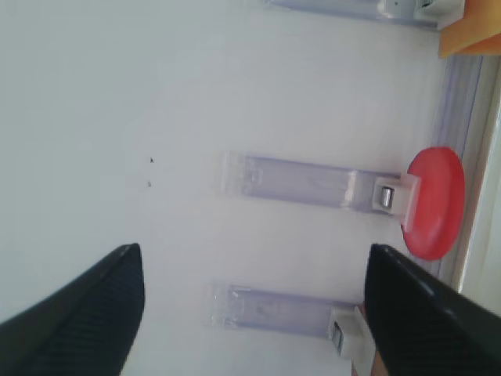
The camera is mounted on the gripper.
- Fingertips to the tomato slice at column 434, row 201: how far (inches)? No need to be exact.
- 7 in.
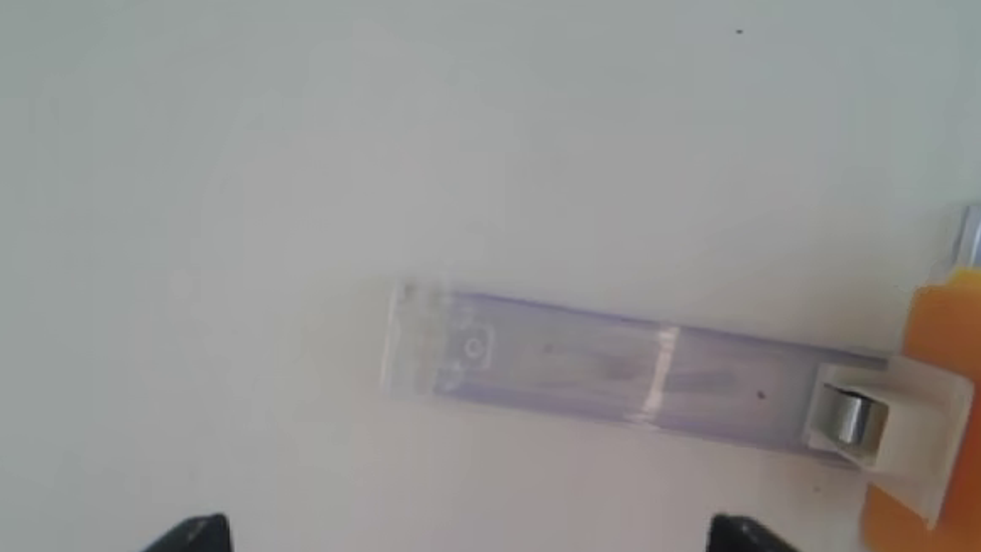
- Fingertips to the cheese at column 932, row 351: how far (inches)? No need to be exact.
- 7 in.
